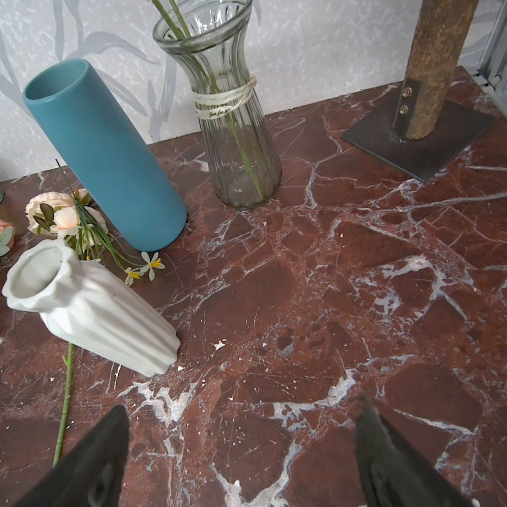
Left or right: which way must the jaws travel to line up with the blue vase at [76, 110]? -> left
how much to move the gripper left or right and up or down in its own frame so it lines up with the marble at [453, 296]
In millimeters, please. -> Shift 219 millimeters right and 79 millimeters down.
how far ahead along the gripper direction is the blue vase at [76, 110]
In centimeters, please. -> 22.8 centimeters ahead.
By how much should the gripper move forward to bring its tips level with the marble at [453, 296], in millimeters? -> The marble at [453, 296]: 185 millimeters.
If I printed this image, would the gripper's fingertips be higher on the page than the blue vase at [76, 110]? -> No.
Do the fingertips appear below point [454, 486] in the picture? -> No.
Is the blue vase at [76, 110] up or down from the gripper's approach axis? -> Move up.
